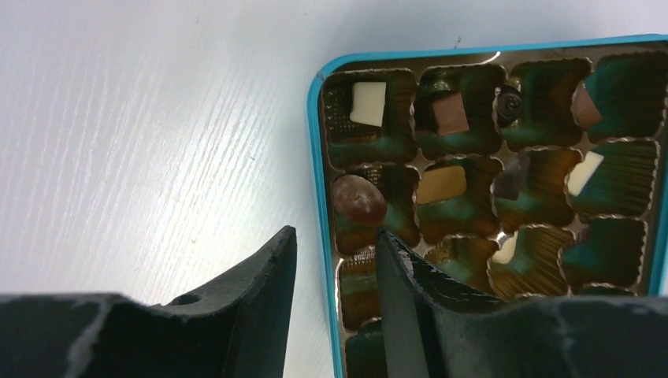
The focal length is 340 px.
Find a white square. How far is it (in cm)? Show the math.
Pixel: (367, 112)
Edges: (366, 123), (369, 82)
Size in pixels = √((369 - 366)² + (123 - 82)²) = 41 px
Real size ≈ 1.9 cm
Depth = focal length · real size / size in pixels = 340 · 1.9 / 41 = 15.8 cm
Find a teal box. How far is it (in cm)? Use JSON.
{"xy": [588, 84], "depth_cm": 17.4}
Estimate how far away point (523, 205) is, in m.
0.19
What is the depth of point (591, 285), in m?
0.20
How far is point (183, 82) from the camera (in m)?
0.18
